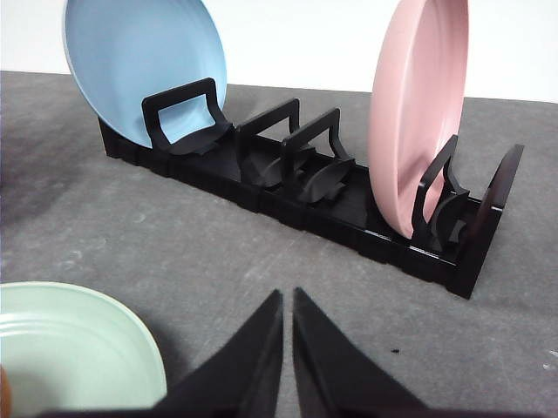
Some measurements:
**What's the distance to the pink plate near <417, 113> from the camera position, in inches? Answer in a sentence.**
The camera is separated from the pink plate near <417, 113> by 13.7 in.

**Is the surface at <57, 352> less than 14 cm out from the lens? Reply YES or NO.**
NO.

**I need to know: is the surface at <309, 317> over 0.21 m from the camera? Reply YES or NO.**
NO.

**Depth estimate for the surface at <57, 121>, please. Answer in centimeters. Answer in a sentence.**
The surface at <57, 121> appears at a camera distance of 52.9 cm.

